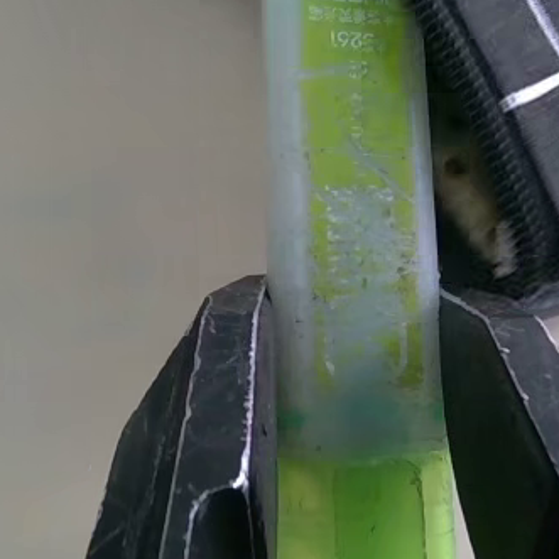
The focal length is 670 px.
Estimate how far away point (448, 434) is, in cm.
8.9
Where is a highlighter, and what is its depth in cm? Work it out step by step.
Pixel: (348, 228)
Edges: (267, 285), (438, 282)
Size in the image = √((438 − 267)² + (285 − 282)²) = 171 px
True size ≈ 2.4 cm
Distance from the camera = focal length × true size ÷ size in the image = 670 × 2.4 ÷ 171 = 9.4 cm
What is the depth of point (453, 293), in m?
0.093
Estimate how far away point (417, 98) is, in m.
0.099
